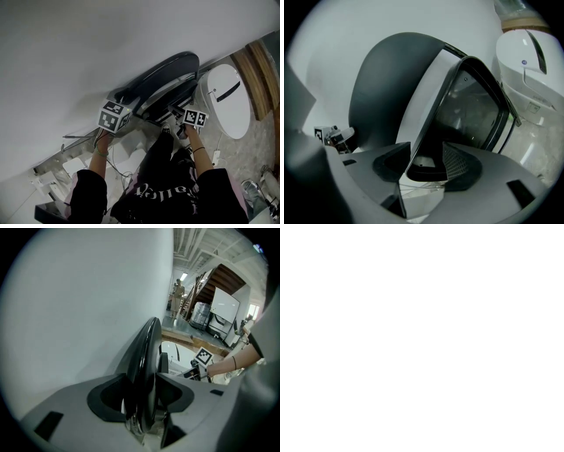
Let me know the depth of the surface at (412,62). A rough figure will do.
14 cm
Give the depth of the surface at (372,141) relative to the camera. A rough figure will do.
16 cm
